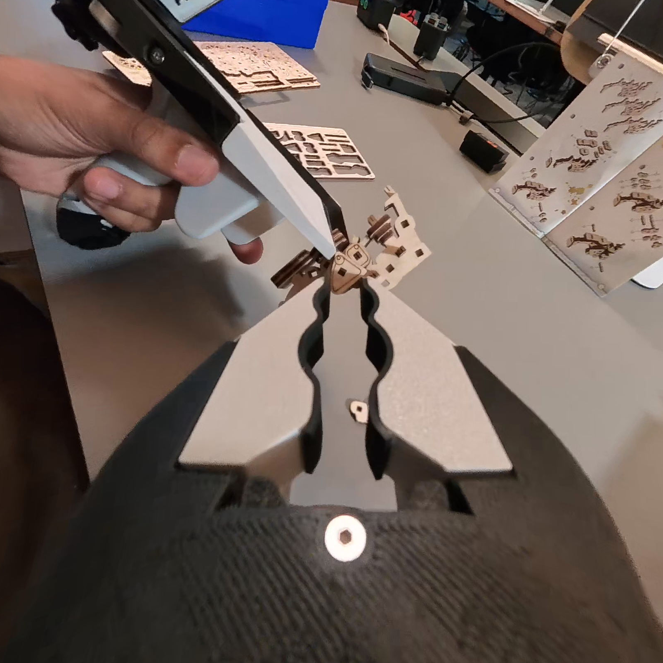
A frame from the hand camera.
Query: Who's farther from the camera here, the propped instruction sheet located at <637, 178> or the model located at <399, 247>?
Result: the propped instruction sheet
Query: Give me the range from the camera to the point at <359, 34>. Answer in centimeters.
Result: 57 centimeters
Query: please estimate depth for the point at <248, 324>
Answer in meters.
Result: 0.22 meters
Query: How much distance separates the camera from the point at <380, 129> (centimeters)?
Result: 40 centimeters
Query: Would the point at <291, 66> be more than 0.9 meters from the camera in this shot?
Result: nope
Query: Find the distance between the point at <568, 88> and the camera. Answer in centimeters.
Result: 153 centimeters
